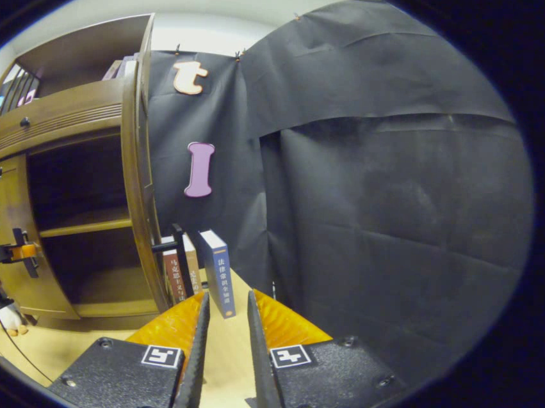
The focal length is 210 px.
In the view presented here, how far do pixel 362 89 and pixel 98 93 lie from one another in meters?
0.673

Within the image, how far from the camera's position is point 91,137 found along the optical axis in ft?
0.855

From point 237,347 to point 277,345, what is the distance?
19.81 inches

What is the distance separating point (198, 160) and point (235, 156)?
216 millimetres

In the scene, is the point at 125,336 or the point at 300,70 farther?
the point at 300,70

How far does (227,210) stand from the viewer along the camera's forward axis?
3.709ft

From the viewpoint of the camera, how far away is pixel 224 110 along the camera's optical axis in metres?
1.025

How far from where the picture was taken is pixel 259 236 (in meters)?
1.201

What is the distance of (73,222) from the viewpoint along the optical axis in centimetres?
29.2

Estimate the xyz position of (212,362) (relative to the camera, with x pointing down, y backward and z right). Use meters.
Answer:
(0.457, -0.353, -0.121)

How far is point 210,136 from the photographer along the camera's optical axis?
39.53 inches

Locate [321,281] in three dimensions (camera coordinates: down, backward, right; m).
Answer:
(0.351, -0.769, 0.215)

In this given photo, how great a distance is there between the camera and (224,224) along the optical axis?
113.8 cm

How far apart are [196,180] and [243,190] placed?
0.920 ft

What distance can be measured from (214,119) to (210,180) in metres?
0.386

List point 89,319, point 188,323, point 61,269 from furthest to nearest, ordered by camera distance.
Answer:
1. point 61,269
2. point 89,319
3. point 188,323

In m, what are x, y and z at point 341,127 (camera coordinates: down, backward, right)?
(-0.271, -0.588, 0.229)

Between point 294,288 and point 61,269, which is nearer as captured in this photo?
point 61,269

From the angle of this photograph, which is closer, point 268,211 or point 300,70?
point 300,70

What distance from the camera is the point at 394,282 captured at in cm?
53.1

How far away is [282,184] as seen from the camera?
3.218 ft

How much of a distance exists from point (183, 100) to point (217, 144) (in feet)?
1.114

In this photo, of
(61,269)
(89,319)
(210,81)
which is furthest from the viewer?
(210,81)
